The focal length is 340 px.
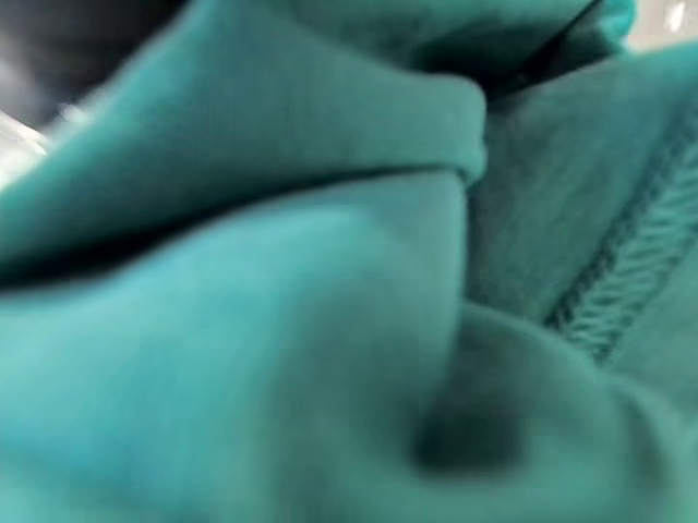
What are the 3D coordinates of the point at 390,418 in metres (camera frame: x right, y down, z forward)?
(0.011, 0.026, 0.064)

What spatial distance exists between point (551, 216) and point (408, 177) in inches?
1.55

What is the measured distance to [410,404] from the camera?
69 mm

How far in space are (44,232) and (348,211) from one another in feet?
0.155

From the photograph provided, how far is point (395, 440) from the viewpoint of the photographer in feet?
0.201

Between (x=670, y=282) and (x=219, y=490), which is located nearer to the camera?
(x=219, y=490)

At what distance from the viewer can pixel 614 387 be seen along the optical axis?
0.063 metres

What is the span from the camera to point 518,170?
8.3 centimetres

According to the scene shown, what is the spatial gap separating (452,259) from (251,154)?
39mm

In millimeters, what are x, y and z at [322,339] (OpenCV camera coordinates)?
(-1, 9, 51)

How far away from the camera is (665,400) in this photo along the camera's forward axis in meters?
0.063

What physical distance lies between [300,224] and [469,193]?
0.162ft

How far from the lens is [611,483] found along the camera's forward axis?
0.054 metres

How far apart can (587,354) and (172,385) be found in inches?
3.07

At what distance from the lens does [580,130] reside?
7.7cm

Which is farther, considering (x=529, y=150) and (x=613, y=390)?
(x=529, y=150)

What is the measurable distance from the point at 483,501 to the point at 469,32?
0.274 feet

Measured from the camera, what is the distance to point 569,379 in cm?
6.2

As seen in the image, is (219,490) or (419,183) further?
(419,183)

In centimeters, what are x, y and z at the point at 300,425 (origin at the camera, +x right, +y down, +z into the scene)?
(-0.4, 2.1, 4.8)

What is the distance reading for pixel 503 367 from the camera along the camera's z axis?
70 millimetres
